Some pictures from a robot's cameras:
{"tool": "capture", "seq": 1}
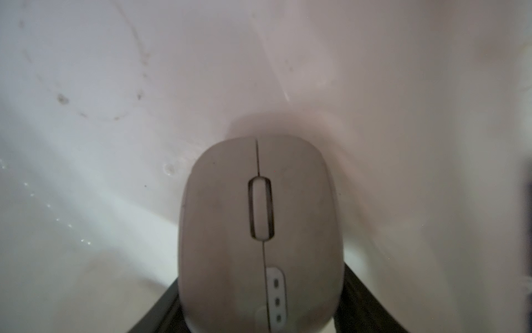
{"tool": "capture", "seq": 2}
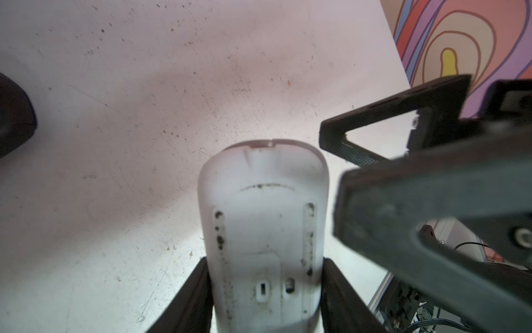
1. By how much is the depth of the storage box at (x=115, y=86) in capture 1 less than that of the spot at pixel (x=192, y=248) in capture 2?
0.100m
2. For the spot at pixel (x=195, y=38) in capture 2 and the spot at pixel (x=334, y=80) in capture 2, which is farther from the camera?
The spot at pixel (x=334, y=80) in capture 2
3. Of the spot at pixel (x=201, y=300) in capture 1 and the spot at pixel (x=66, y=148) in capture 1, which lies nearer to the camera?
The spot at pixel (x=201, y=300) in capture 1
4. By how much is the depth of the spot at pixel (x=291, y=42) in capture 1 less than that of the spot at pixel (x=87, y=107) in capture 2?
0.084m
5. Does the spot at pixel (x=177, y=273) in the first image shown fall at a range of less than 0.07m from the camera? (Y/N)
N
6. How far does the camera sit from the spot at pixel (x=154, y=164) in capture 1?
About 0.085m
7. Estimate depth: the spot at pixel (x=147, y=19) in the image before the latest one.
About 0.062m
